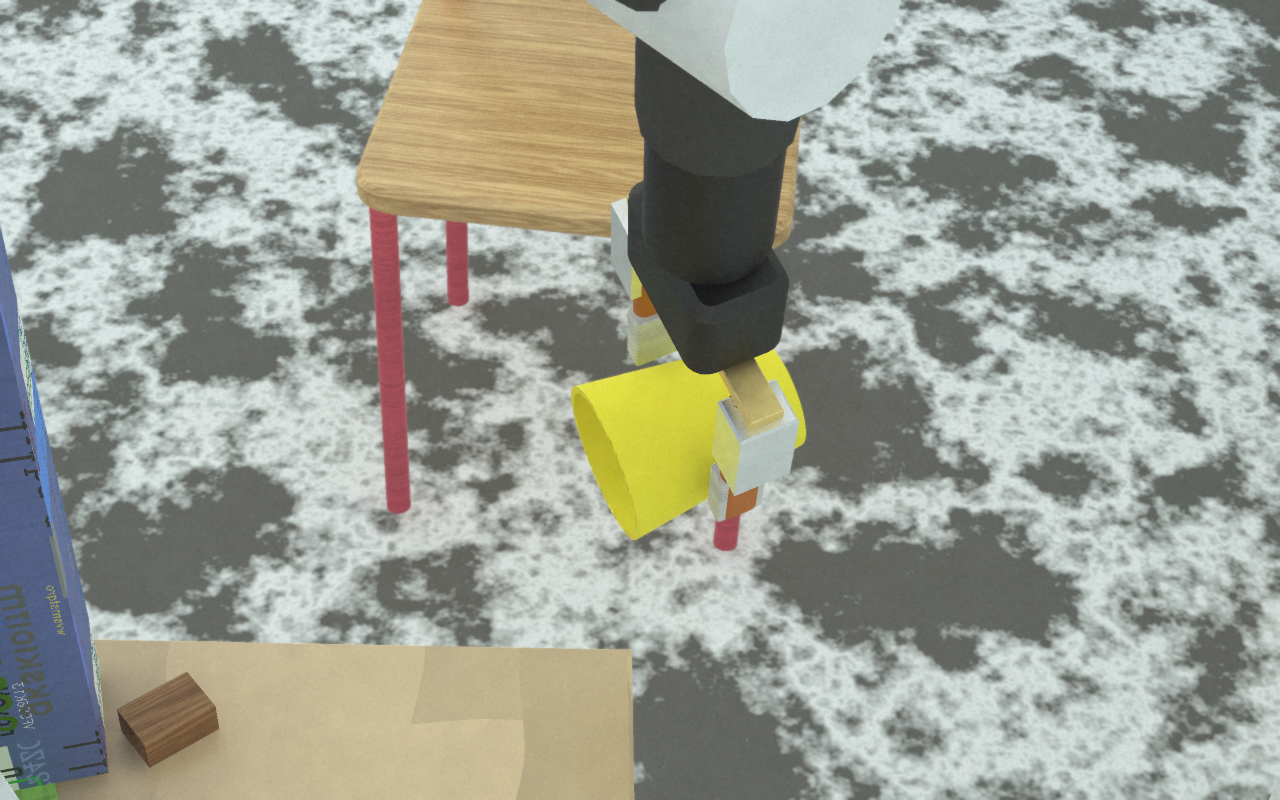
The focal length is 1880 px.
[request] Can you tell how far the cup at (658, 437) is from the camera?
[A] 0.72 metres
[B] 1.57 metres
[reply] A
[request] From where the camera sits, does the block at (168, 719) lie nearer than point (463, 50)?
[A] Yes
[B] No
[reply] A
[request] Is point (512, 574) further back in the scene than point (1238, 140)?
[A] Yes
[B] No
[reply] B
[request] Where along the depth axis is point (1264, 549), counting from the camera?
[A] 0.86 metres
[B] 1.37 metres
[C] 2.19 metres
[D] 3.49 metres
[reply] C
[request] Compare the depth of point (1097, 424) and point (229, 702). Which is farther?
[A] point (1097, 424)
[B] point (229, 702)
[reply] A
